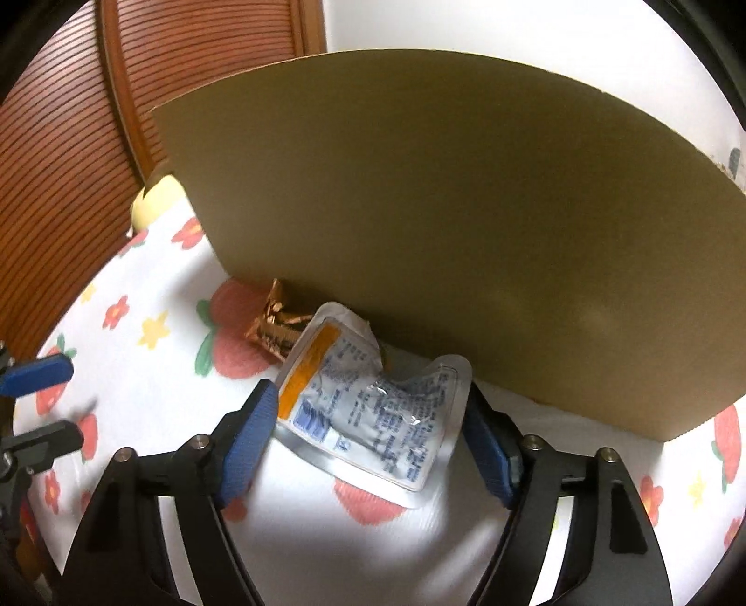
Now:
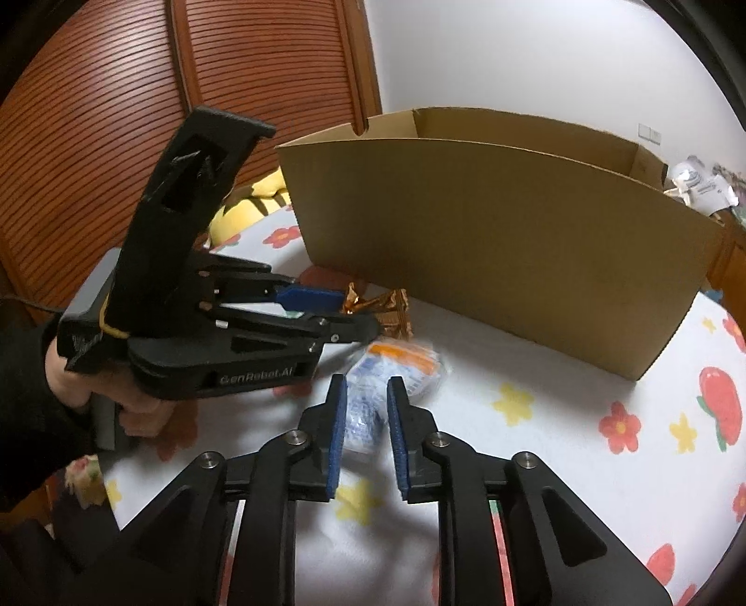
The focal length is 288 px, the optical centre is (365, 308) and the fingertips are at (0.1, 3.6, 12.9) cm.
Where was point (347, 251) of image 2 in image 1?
[264, 261]
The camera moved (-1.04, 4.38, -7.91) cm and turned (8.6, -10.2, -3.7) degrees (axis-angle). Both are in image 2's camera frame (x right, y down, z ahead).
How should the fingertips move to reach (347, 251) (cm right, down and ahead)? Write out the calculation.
In image 1: (264, 261)
Lens distortion: small
With the camera's turn undone = (264, 261) rotated by (-8.6, 10.2, 3.7) degrees = (321, 301)
Parallax in y = 301 − 251 = 50 px
Pixels from centre = 301 − 308 = -7 px
Depth = (focal length × move down − pixels from centre × move ahead) ÷ parallax = (288 × 4.38 − (-7) × (-7.91)) ÷ 50 = (1261.44 − 55.37) ÷ 50 = 1206.07 ÷ 50 = 24.1 cm
Right of the camera ≈ -1.5 cm
Down from the camera ≈ -4.9 cm
From the fingertips = (right, down, depth) − fingertips = (-1.5, -4.9, 24.1) − (0.1, 3.6, 12.9) = (-1.6, -8.5, 11.2) cm
Between the fingers? no
